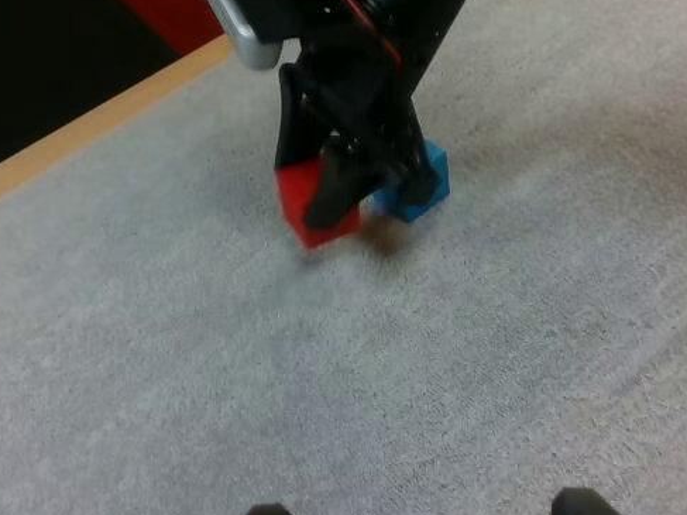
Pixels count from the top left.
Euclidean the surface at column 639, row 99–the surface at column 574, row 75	54 millimetres
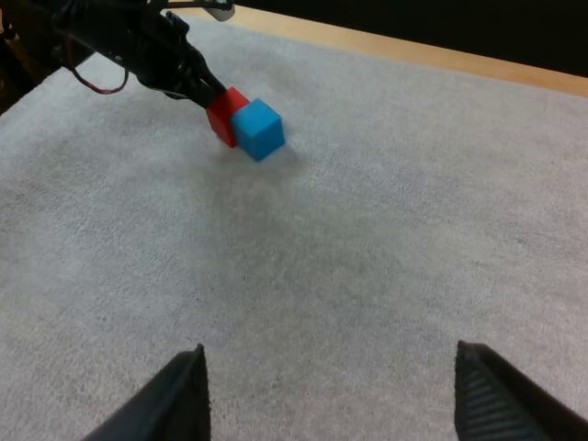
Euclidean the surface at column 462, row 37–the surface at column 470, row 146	322 millimetres
